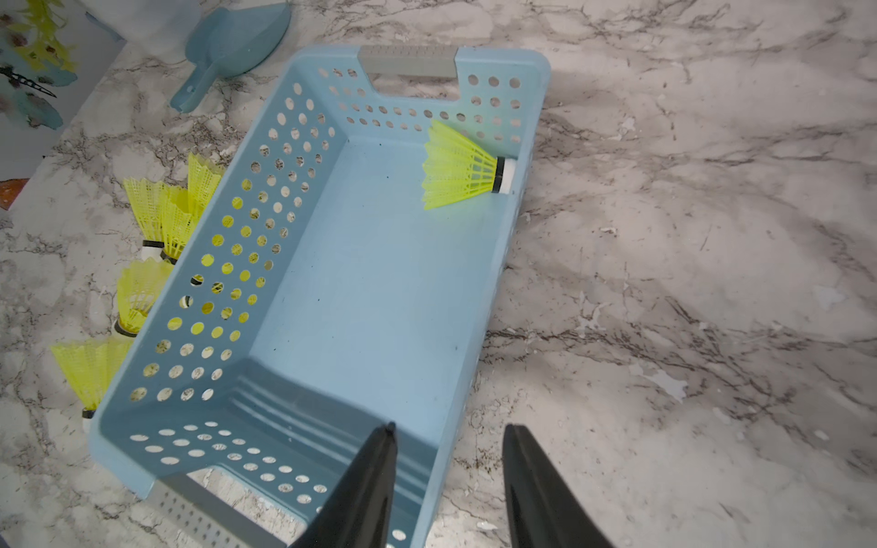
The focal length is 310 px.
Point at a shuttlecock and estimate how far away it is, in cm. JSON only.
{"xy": [138, 286], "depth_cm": 26.5}
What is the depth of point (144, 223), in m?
0.298
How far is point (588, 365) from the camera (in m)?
0.207
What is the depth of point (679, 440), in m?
0.183
